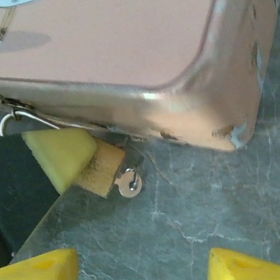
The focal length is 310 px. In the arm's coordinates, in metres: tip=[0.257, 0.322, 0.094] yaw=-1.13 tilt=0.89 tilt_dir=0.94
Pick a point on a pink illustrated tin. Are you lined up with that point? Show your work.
Pink illustrated tin: pixel (101, 32)
Going straight down, the gripper lands at: (221, 254)
Error right in the image ≈ -0.015 m
Error up in the image ≈ 0.085 m
Image right, in the arm's axes = (cos(yaw), sin(yaw)) = (cos(-1.13), sin(-1.13)) = (0.427, -0.904)
Image up, in the arm's axes = (-sin(yaw), cos(yaw)) = (0.904, 0.427)
Move = error right · image right + error up · image up = -0.015 · (0.427, -0.904) + 0.085 · (0.904, 0.427) = (0.070, 0.050) m
Goal = tip + move = (0.257, 0.322) + (0.070, 0.050) = (0.327, 0.372) m
Length of the move = √(0.070² + 0.050²) = 0.086 m
Lined up (within 0.02 m)? 0.086 ≥ 0.02, so no
